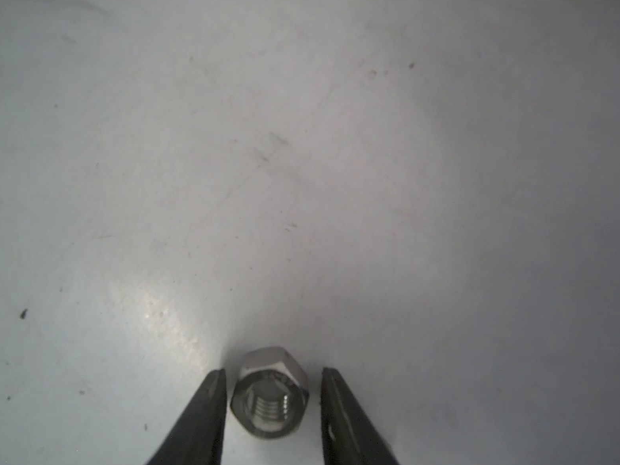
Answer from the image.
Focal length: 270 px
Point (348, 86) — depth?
89 mm.

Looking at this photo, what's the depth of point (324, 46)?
87 mm.

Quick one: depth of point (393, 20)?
88 mm.

